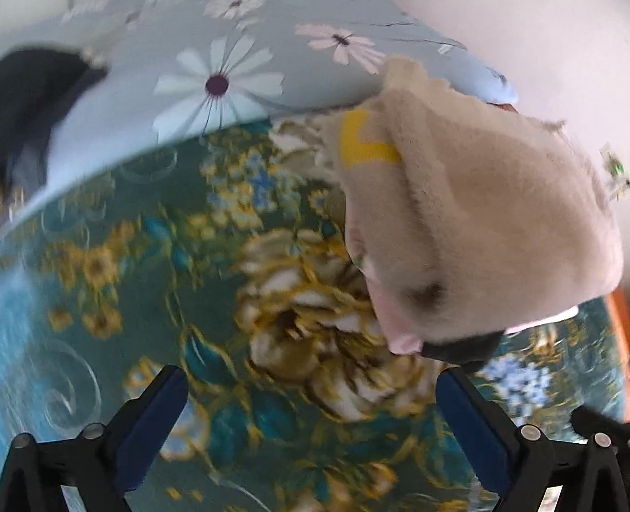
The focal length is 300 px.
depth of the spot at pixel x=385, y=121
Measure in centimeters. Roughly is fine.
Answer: 20 cm.
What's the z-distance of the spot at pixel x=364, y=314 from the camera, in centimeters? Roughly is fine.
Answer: 28 cm.
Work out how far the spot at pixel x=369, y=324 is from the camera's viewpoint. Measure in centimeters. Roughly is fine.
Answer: 27 cm.
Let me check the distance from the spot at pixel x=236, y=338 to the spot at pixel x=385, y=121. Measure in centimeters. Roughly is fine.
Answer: 21 cm.
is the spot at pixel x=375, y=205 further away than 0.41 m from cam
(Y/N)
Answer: N.
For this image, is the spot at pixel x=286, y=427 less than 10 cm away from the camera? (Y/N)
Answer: N.
